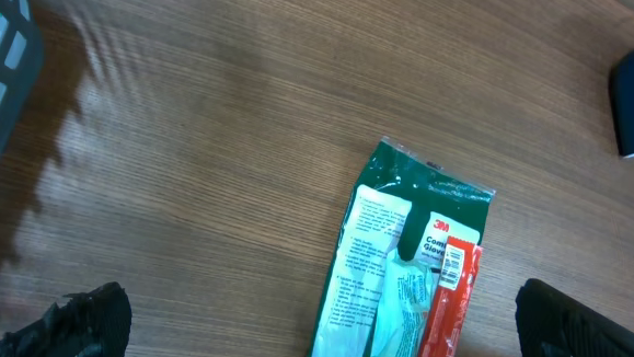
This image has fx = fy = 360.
If the green packet seen at column 414, row 207 were shoved to the right across the picture, would it head toward the middle or the edge?
The edge.
Suppose the picture is rotated 180 degrees. Which side of the gripper would the green packet seen at column 414, row 207 then be on, right or left?
Left.
